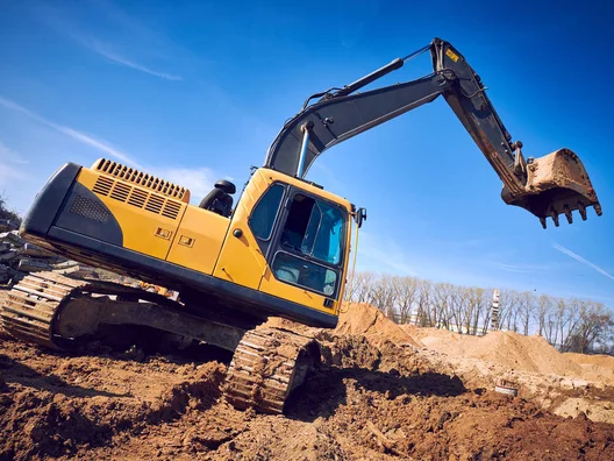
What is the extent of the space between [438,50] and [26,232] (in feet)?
25.1

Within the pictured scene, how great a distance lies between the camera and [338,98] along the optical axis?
6.83 m

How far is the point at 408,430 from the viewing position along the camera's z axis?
16.6 feet

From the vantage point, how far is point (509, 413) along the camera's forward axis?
5.43m

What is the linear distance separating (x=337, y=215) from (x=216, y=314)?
253 cm

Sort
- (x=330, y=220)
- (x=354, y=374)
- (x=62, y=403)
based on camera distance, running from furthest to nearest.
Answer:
(x=354, y=374), (x=330, y=220), (x=62, y=403)

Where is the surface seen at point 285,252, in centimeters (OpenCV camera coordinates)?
(-28, 29, 514)

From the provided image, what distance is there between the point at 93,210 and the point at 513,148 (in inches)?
283

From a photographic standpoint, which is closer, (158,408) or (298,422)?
(158,408)

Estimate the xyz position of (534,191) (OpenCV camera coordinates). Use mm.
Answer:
(4021, -689, 6752)

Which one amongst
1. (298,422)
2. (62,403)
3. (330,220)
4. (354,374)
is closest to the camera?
(62,403)

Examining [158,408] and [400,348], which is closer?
[158,408]

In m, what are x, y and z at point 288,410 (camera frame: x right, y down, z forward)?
(-0.23, 2.30, 4.95)

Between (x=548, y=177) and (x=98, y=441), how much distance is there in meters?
7.12

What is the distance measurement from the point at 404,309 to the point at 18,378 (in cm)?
5425

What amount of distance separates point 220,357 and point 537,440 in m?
5.04

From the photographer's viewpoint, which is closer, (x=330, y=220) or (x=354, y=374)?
(x=330, y=220)

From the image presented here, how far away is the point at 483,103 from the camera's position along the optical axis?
24.9 feet

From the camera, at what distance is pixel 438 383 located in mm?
7613

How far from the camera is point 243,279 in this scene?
4.93m

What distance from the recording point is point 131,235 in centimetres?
483

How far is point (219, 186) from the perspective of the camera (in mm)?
5842

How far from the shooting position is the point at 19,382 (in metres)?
3.65
